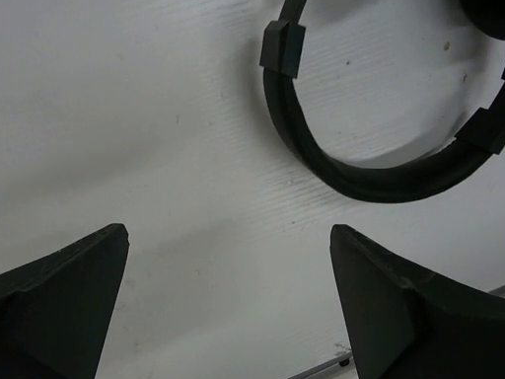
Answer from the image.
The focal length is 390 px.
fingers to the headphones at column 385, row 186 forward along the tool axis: 7 cm
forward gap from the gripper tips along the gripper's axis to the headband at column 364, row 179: 7 cm
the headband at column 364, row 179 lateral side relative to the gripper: right
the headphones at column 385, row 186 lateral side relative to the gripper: right
